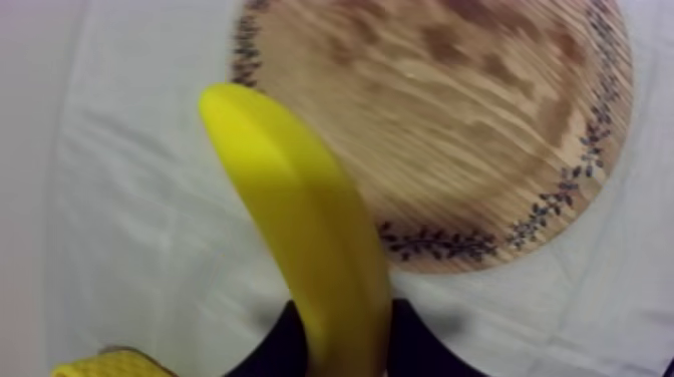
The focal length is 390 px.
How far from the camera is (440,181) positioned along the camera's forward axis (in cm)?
29.8

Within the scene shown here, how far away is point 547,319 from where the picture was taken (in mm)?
291

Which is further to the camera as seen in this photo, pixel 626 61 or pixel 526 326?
pixel 526 326

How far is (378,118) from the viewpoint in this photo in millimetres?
303

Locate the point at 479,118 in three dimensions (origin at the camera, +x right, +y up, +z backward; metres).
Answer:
(0.110, 0.056, -0.281)

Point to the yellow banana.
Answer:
(306, 236)

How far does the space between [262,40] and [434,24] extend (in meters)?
0.148

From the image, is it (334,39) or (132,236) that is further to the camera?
(132,236)

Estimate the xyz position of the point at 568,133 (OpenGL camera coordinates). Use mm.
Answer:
(178, 45, -259)

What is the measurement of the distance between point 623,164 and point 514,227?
107mm

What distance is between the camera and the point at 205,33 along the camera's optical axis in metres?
0.341

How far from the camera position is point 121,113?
391 mm

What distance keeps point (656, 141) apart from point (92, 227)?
0.612m

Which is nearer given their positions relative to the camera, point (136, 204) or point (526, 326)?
point (526, 326)

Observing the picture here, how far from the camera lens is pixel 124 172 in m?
0.404

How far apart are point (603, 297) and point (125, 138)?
0.513m

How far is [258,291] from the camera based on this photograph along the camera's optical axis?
374 millimetres

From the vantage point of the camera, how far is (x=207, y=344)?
1.358ft
